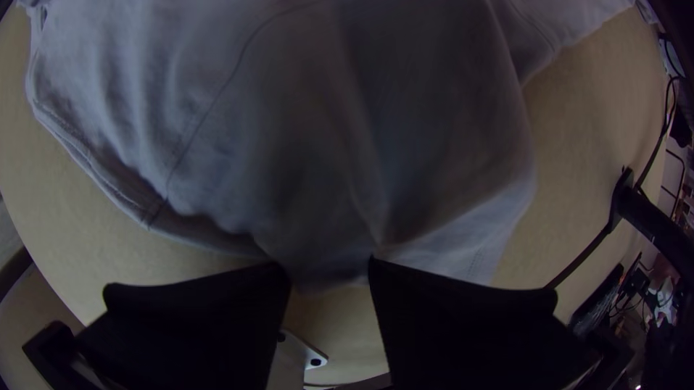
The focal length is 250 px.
Check if point (269, 254) is closer to camera than point (263, 107).
A: No
B: Yes
A
what depth is point (473, 243) at
A: 110 mm
B: 172 mm
A
Straight-line distance, point (263, 107) to point (470, 148)?
A: 155 mm
B: 80 mm
C: 21 mm
D: 41 mm
B
Say how much deeper point (451, 255) sits than point (470, 148). No need to be exact.
20 mm.
